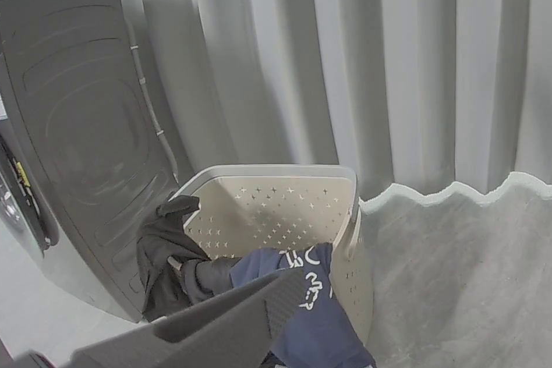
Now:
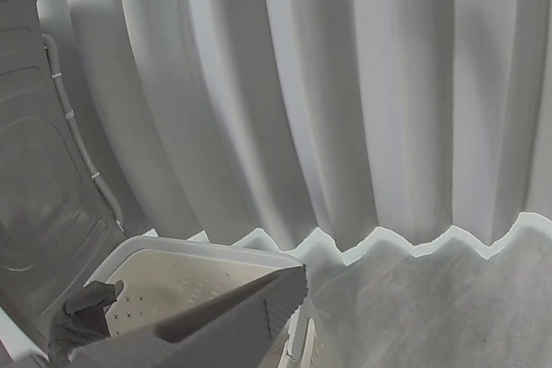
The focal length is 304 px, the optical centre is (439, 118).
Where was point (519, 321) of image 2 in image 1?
[509, 249]
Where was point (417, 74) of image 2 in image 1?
[429, 52]
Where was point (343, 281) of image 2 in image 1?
[366, 222]
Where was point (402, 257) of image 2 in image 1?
[414, 205]
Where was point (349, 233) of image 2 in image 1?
[371, 185]
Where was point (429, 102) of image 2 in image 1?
[438, 74]
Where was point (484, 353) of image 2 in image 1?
[481, 271]
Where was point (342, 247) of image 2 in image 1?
[365, 197]
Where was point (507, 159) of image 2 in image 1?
[498, 120]
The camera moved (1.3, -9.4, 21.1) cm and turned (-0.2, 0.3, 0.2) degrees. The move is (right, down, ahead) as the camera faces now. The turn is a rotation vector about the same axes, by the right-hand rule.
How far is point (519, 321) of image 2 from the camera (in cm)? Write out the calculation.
Same point in image 1: (509, 249)
Lens distortion: too large to triangulate
Depth by eye ≈ 59.4 cm
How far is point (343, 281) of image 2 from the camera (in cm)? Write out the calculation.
Same point in image 1: (366, 222)
Lens distortion: too large to triangulate
Depth by eye ≈ 71.0 cm
